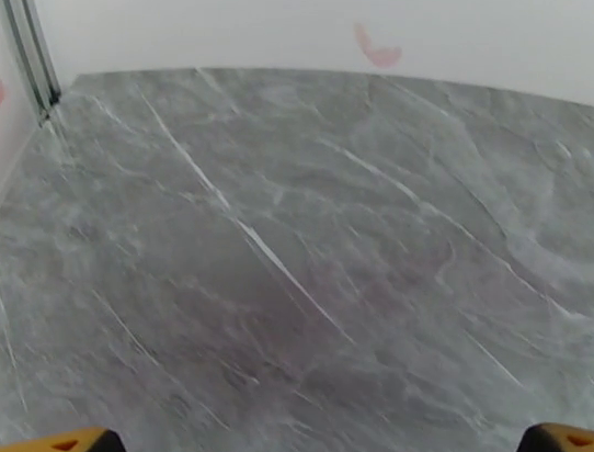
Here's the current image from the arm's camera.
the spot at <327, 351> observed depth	0.290 m.
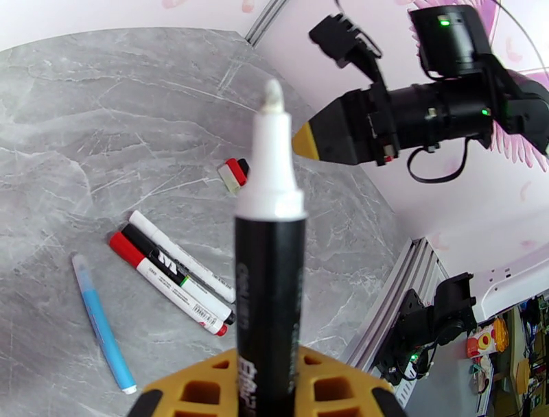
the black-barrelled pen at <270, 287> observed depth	0.051 m.
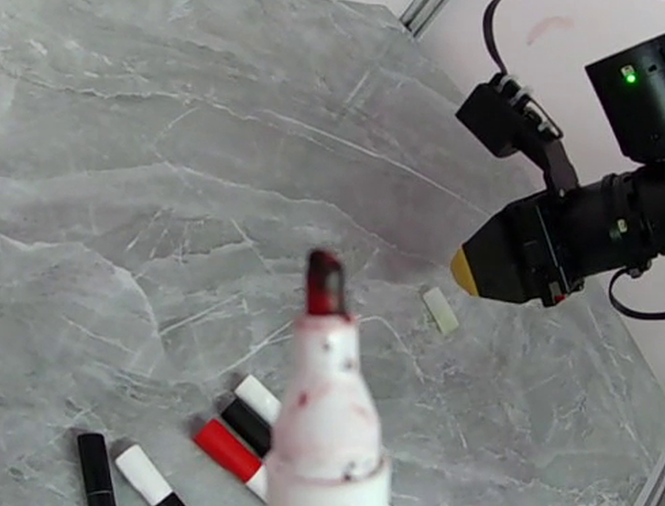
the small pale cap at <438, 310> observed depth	0.462 m.
